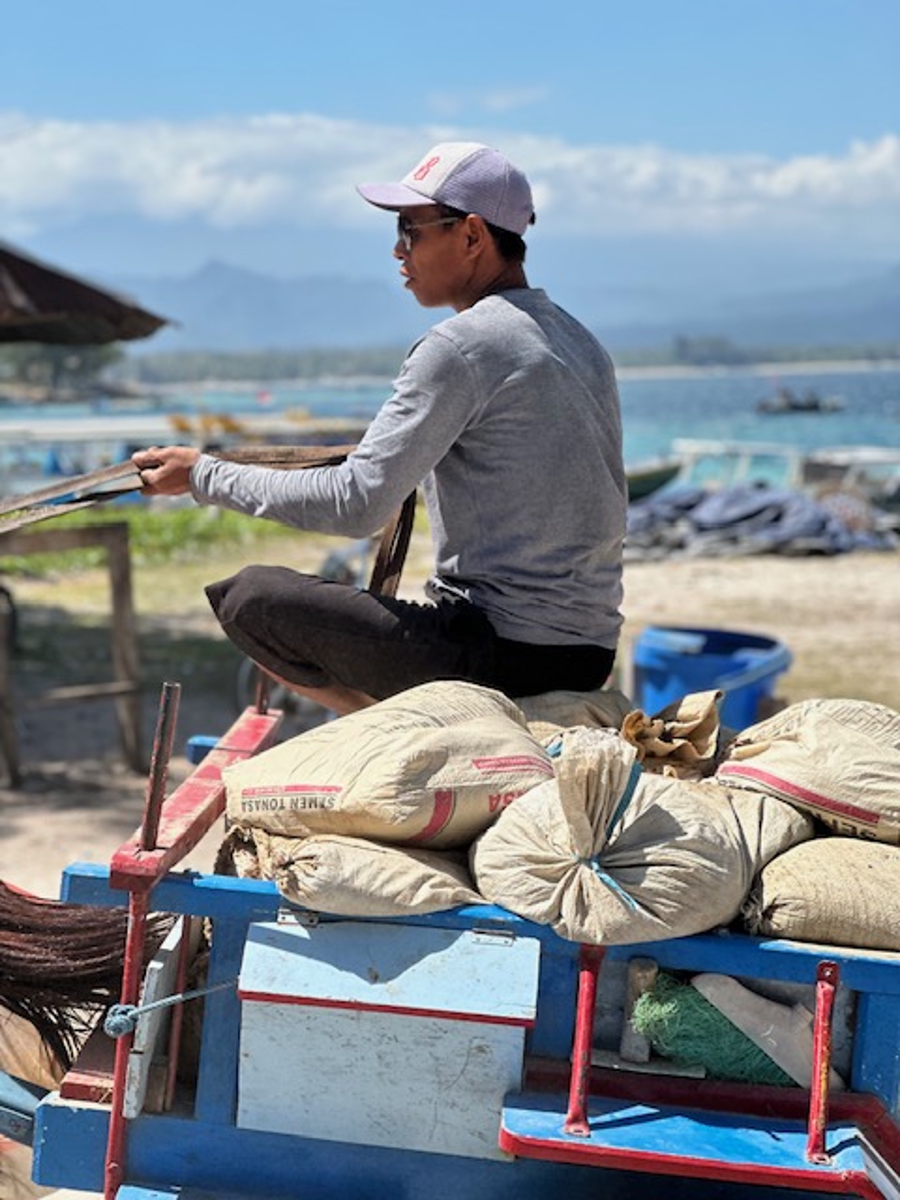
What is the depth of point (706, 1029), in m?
2.297
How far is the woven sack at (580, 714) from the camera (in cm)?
312.5
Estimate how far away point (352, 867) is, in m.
2.271
